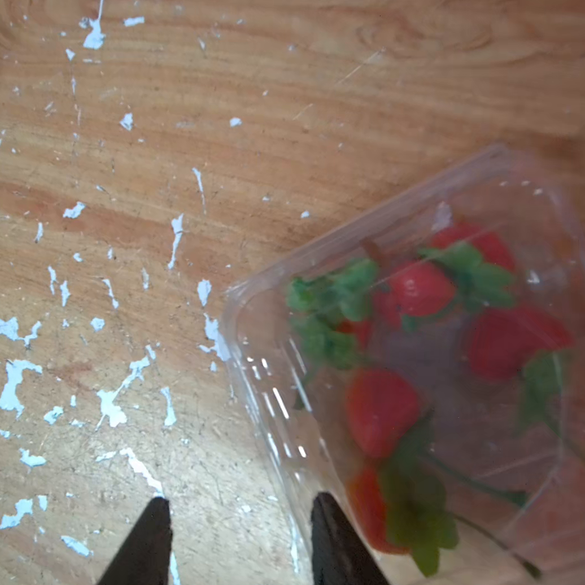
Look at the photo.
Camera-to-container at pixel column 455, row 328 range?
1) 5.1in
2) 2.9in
1

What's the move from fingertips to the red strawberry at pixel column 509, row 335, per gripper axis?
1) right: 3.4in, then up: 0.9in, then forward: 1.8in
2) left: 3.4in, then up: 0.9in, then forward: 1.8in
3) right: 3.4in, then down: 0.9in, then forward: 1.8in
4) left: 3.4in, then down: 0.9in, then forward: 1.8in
1

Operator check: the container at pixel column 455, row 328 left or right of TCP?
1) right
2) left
1

